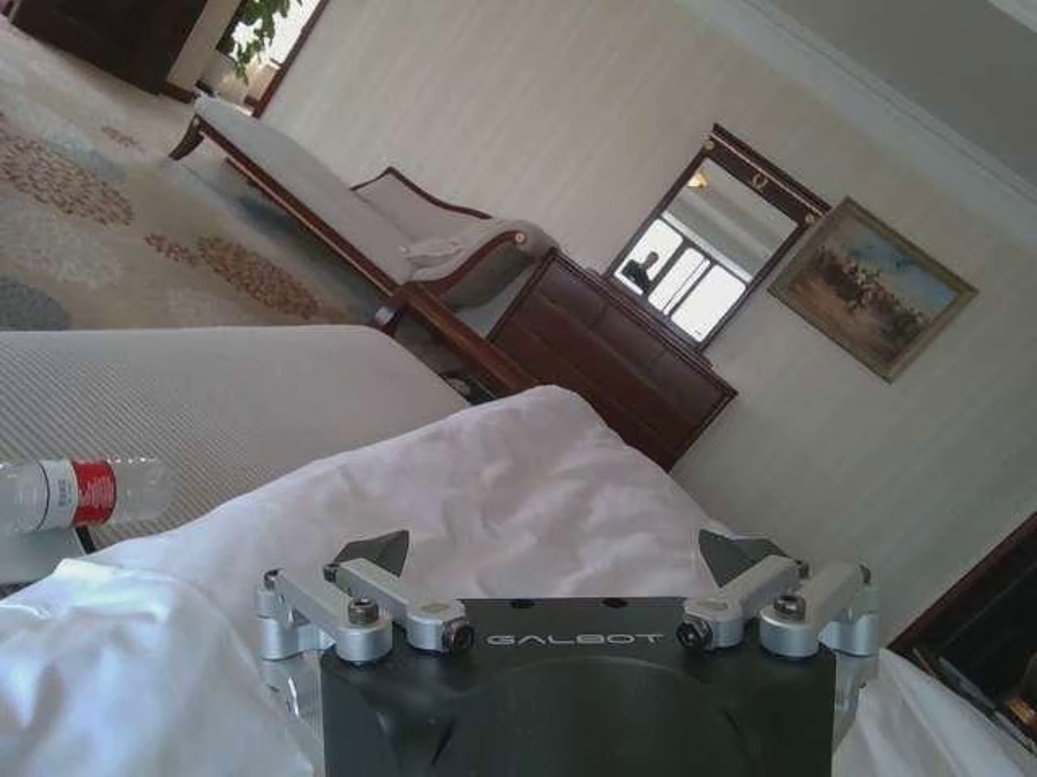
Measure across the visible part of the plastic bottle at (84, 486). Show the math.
Physical size ~ 5.6 cm
Opposite edges: (82, 463), (88, 524)
Apparent size = sqrt((88 - 82)**2 + (524 - 463)**2) = 61 px
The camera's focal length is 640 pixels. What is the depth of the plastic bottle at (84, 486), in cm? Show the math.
Depth = focal length * physical size / apparent size = 640 * 5.6 / 61 = 58.8 cm
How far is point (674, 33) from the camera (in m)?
3.334
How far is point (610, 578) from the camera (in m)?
0.872
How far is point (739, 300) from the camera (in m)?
3.384
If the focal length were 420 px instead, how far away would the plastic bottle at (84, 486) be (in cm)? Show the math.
Depth = focal length * physical size / apparent size = 420 * 5.6 / 61 = 38.6 cm
